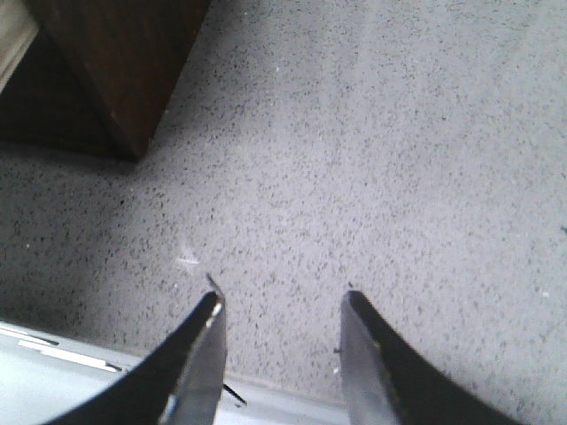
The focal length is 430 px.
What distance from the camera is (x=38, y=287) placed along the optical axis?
26.9 cm

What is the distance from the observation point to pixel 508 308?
0.842 feet

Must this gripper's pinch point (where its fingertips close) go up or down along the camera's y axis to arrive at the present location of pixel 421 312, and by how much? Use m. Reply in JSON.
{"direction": "down", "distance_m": 0.033}

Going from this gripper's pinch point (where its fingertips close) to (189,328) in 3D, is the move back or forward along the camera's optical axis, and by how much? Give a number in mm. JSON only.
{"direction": "back", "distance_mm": 26}

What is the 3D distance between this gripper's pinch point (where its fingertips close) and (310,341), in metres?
0.14

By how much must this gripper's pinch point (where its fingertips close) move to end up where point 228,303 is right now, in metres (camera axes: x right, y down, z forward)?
(-0.036, 0.029, 0.145)

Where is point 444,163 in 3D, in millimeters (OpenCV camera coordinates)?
(111, -28, 307)

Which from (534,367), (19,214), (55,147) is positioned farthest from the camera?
(55,147)

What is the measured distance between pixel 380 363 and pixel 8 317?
260mm

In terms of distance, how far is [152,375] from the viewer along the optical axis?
0.07 meters

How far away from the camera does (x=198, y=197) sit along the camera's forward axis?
29.7 centimetres

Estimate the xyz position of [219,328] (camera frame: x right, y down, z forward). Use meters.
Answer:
(-0.016, 0.029, 0.101)

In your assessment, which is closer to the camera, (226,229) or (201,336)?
(201,336)

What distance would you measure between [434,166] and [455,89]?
0.08 metres

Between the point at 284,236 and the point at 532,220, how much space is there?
0.16 meters

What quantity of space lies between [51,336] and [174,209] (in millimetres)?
103

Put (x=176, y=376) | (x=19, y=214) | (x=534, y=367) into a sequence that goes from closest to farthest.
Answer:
1. (x=176, y=376)
2. (x=534, y=367)
3. (x=19, y=214)

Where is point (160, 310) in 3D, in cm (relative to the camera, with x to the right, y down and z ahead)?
(-7.5, 6.4, 26.1)

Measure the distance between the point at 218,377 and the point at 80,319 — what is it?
0.19m

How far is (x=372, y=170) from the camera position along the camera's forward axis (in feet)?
1.00

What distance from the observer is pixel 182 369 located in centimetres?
7.7

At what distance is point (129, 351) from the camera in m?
0.25

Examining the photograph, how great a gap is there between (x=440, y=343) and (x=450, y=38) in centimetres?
25.3

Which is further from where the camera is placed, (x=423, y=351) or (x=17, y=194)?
(x=17, y=194)

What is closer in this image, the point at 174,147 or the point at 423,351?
the point at 423,351

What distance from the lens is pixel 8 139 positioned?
31.8 centimetres

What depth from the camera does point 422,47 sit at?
14.25 inches
